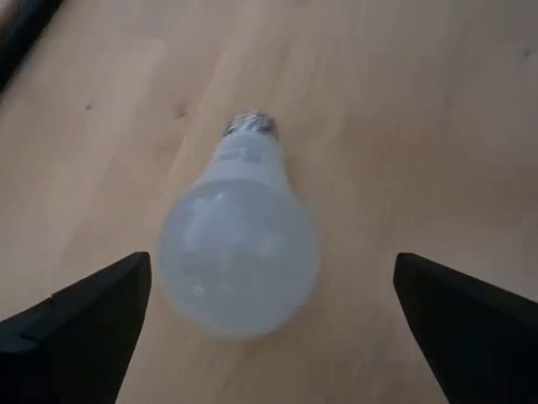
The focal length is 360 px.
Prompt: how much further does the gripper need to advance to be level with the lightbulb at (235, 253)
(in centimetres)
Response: 0.9 centimetres.

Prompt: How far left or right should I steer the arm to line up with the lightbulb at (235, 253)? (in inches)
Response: Left 0.4 inches.

